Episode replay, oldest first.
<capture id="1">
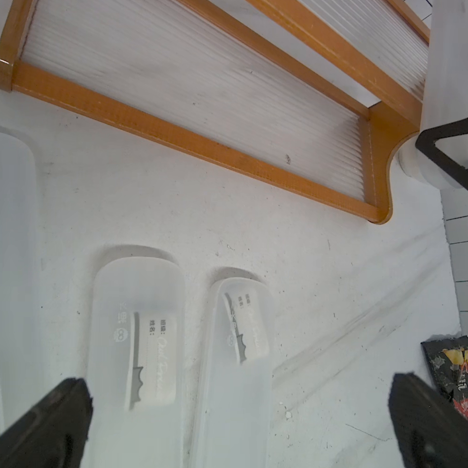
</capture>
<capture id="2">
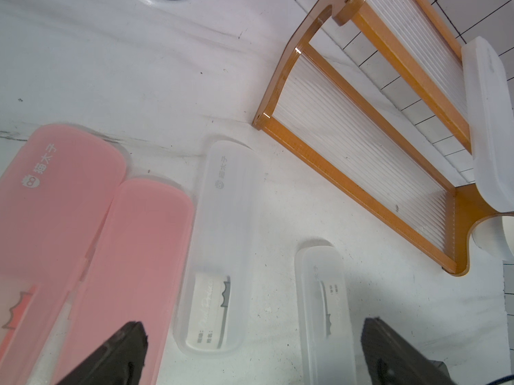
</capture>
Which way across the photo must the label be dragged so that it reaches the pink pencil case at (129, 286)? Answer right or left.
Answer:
left
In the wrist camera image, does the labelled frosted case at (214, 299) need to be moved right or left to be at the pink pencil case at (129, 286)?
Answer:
left
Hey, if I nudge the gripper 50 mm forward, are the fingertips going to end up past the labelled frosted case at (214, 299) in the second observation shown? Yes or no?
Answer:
no
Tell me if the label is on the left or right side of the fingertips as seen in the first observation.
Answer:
right
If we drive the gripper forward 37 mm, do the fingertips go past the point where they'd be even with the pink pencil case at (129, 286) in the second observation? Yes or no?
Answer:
no
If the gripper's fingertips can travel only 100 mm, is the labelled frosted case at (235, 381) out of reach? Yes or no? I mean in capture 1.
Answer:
yes
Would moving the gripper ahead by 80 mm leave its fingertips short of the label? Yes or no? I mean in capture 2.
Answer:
yes
